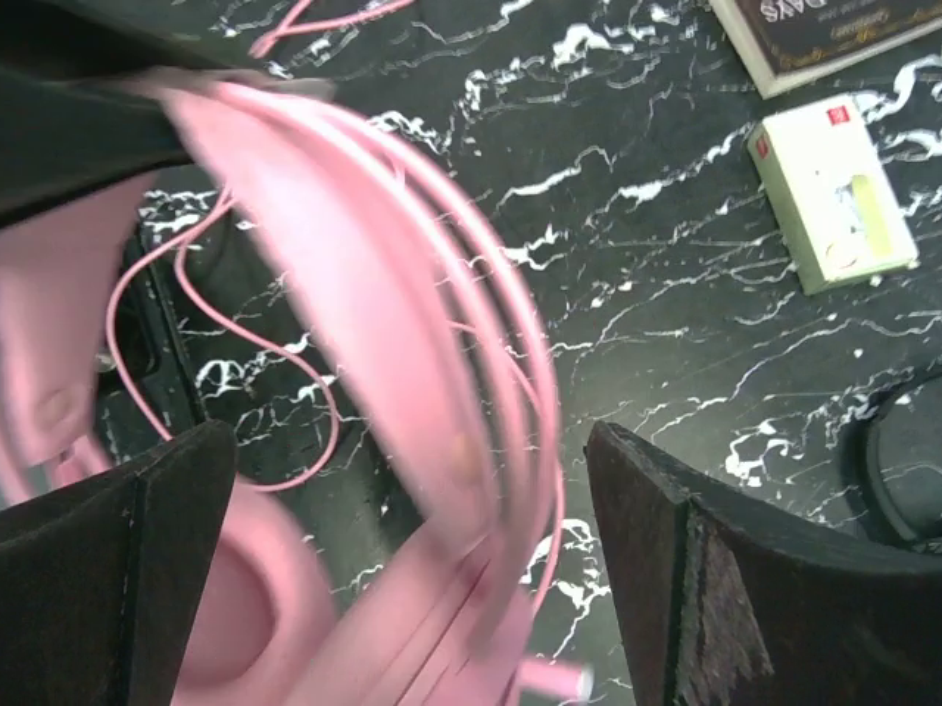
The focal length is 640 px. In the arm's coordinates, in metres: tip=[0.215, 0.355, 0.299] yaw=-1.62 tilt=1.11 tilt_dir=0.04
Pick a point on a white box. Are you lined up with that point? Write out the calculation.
White box: pixel (836, 193)
Where the gripper would land, going straight down: (407, 435)
Error right in the picture ≈ 0.211 m
Error up in the picture ≈ 0.166 m
Picture right, in the arm's axes = (cos(yaw), sin(yaw)) = (cos(-1.62), sin(-1.62)) = (-0.049, -0.999)
Picture up, in the arm's axes = (-sin(yaw), cos(yaw)) = (0.999, -0.049)
Move = error right × picture right + error up × picture up = 0.211 × (-0.049, -0.999) + 0.166 × (0.999, -0.049) = (0.155, -0.219) m
Target = tip + move = (0.215, 0.355) + (0.155, -0.219) = (0.370, 0.136) m
Length of the move = √(0.155² + (-0.219)²) = 0.268 m
Lined up (within 0.02 m)? 0.268 ≥ 0.02, so no
